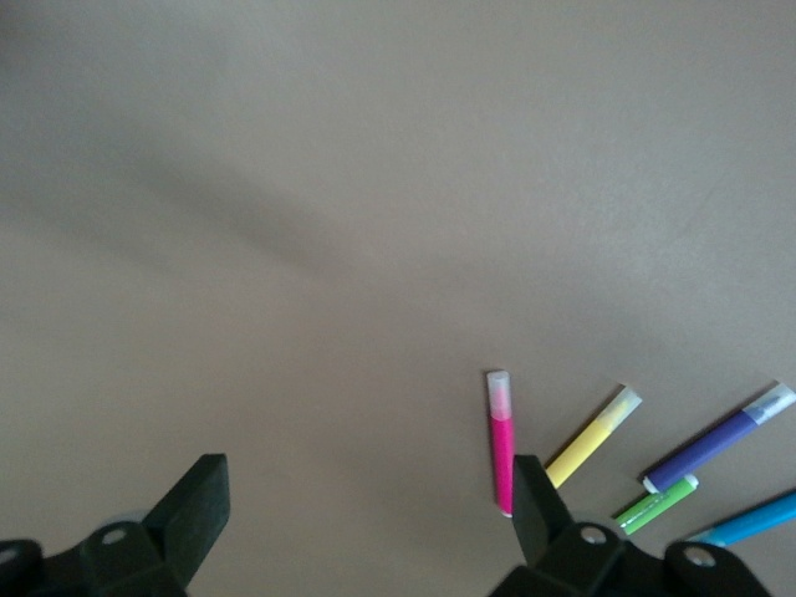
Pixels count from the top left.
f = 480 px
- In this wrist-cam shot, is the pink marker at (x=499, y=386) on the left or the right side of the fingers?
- Right.
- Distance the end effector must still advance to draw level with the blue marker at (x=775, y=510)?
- ~22.1 centimeters.
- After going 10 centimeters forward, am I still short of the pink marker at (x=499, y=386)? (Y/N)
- Y.
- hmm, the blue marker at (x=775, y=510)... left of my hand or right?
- Right.
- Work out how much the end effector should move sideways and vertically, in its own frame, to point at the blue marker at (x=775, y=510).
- Right: 31.8 centimeters / down: 12.8 centimeters.
